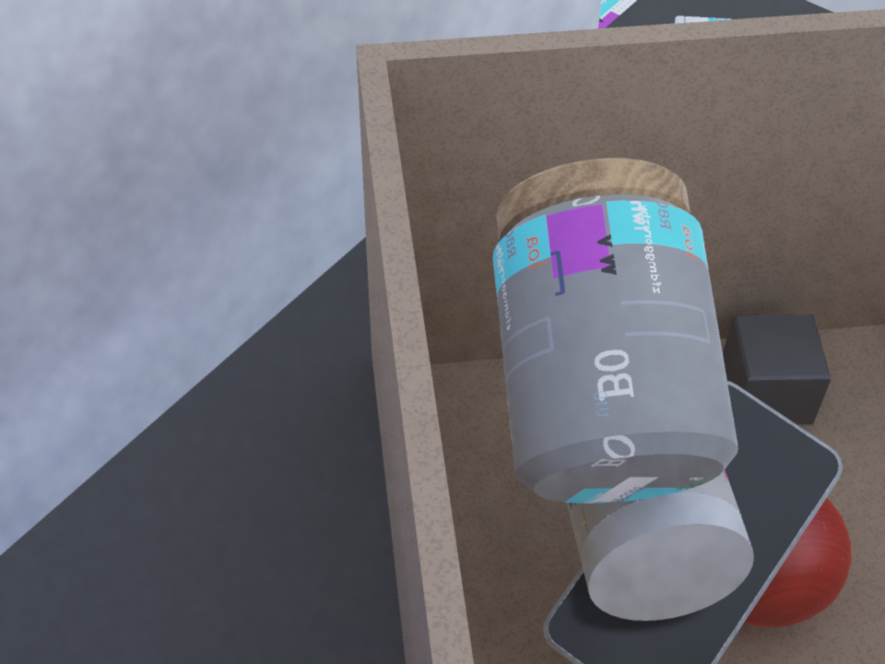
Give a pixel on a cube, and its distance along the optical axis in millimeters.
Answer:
(779, 363), 680 millimeters

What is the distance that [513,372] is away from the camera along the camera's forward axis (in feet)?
1.53

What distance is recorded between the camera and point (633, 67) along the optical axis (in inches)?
23.00

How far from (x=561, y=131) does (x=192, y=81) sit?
23.0 centimetres

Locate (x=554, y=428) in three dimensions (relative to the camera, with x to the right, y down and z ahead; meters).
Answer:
(0.038, 0.033, 0.443)

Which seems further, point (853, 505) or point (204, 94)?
point (204, 94)

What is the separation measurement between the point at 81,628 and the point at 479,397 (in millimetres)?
240

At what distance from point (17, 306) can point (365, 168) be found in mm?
232

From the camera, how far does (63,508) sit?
0.68 meters

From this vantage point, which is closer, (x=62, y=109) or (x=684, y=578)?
(x=684, y=578)

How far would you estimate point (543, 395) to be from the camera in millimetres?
450

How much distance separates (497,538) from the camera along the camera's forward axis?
66.3 centimetres

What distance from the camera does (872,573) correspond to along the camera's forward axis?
25.66 inches

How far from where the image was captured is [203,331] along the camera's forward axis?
33.74 inches

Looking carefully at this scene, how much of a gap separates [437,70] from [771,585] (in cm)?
27.4

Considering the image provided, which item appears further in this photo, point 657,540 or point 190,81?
point 190,81

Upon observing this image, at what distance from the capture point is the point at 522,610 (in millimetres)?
637

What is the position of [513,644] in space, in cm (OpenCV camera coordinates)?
(3.4, 15.0, 62.5)
